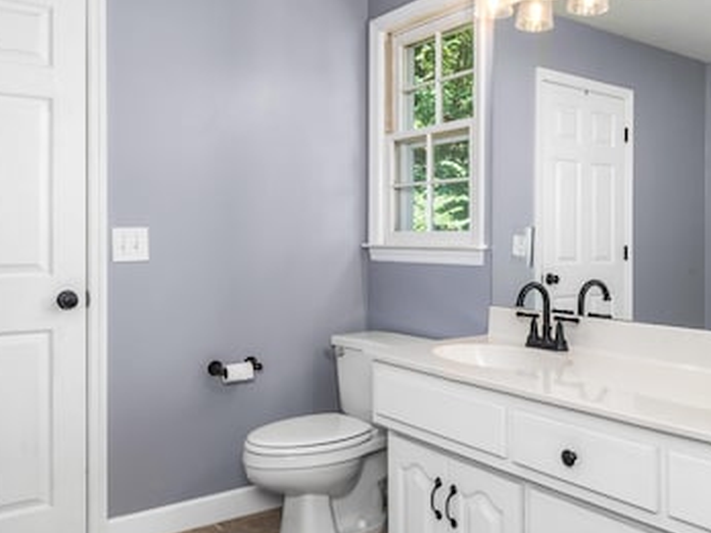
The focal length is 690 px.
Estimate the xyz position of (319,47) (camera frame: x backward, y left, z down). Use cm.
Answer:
(-301, 15, -96)

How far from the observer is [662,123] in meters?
1.90

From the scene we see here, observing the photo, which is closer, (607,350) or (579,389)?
(579,389)

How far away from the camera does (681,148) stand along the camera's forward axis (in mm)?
1858

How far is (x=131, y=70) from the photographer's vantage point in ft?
8.57

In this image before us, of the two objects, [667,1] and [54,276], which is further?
[54,276]

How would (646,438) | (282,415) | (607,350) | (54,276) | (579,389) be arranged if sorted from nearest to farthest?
(646,438) < (579,389) < (607,350) < (54,276) < (282,415)

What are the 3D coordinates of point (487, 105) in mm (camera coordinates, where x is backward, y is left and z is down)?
(-2503, -493, -600)

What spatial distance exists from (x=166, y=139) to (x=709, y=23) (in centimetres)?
192

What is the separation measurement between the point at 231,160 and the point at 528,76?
48.2 inches

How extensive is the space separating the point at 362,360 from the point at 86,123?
135 centimetres

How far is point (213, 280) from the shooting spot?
2.81m

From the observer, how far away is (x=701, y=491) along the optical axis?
4.13 ft

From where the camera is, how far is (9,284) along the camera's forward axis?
2440 millimetres

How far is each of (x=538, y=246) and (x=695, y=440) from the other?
1115mm

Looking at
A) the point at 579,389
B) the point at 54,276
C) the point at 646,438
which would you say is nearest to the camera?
the point at 646,438

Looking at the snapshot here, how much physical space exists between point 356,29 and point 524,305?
1.54 metres

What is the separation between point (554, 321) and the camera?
7.32ft

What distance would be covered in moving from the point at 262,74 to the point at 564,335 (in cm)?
163

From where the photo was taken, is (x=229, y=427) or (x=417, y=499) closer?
(x=417, y=499)

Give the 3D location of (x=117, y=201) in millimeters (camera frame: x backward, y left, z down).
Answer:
(-2606, 870, -243)

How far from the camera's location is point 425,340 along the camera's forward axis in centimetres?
279

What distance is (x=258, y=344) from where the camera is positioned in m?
2.92
